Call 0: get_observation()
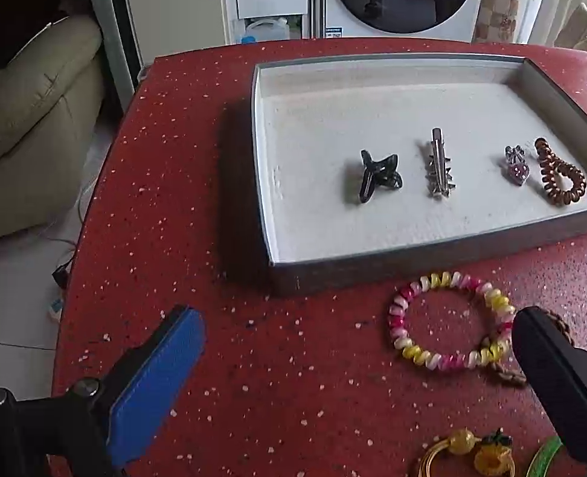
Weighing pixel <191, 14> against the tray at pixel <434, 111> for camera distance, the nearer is the tray at pixel <434, 111>.
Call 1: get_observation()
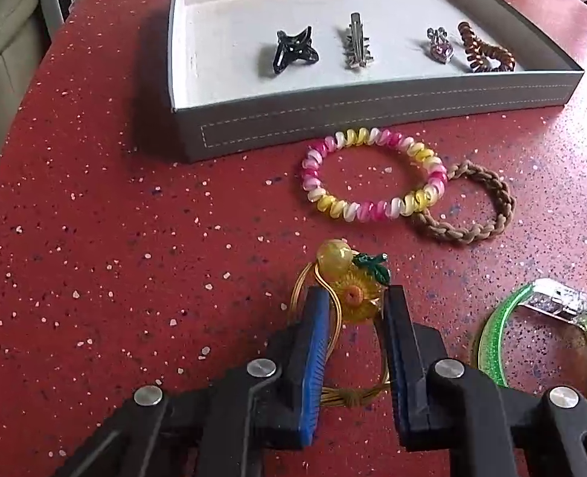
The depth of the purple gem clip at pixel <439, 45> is ten inches.
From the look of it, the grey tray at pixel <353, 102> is seven inches from the camera.
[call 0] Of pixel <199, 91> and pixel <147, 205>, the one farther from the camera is pixel <199, 91>.
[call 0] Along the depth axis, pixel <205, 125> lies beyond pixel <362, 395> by six inches.
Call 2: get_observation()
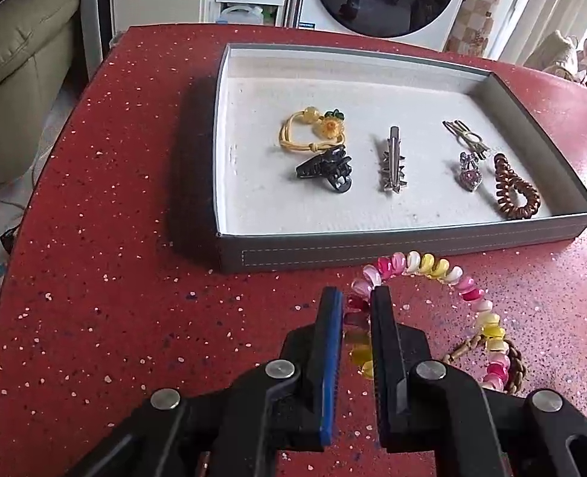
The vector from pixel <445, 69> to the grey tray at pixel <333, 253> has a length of ten inches.
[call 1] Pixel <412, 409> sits three inches from the camera.
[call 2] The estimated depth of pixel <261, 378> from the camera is three inches.
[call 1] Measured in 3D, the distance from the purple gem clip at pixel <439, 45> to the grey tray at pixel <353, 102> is five inches.
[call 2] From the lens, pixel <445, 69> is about thirteen inches away.
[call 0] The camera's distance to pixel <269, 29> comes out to forty-four inches.
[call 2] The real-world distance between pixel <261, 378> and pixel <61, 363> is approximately six inches.
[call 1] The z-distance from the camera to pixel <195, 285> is six inches.
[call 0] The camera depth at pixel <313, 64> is twelve inches.
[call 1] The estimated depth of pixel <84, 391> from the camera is five inches.
